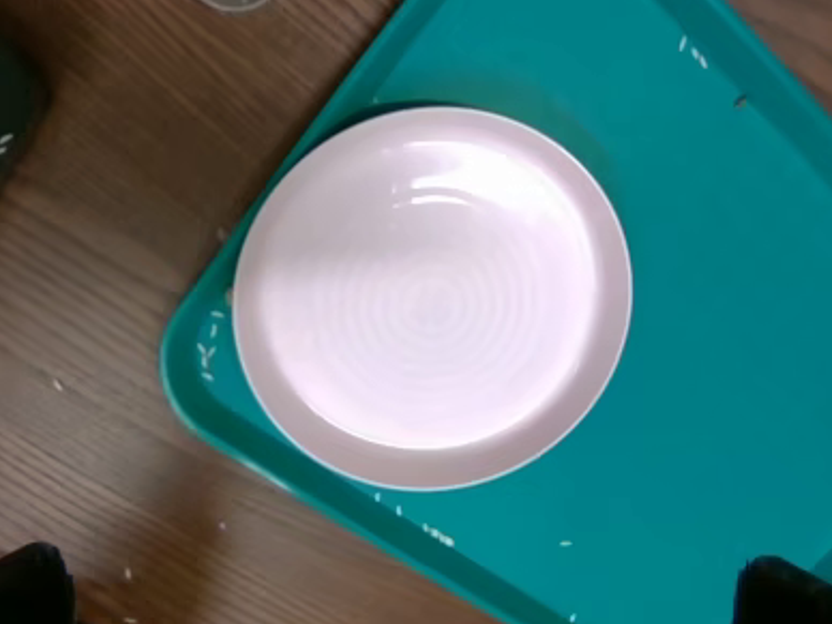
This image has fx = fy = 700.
the white dish camera distance - 339 mm
the white dish width across - 190 mm
the tray at (x=824, y=387) to the white dish at (x=434, y=299) straight line - 230 mm
